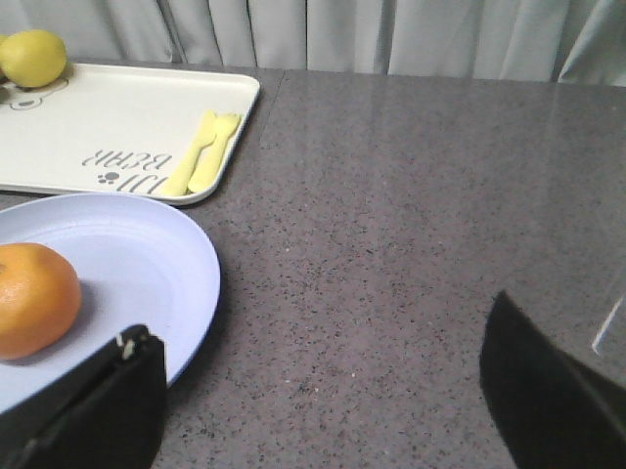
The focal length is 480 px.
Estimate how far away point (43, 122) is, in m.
0.543
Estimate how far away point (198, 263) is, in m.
0.357
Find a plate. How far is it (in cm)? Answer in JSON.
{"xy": [147, 264], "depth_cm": 37.8}
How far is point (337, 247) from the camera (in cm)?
40.0
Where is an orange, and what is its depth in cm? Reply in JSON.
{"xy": [40, 285], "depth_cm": 29.8}
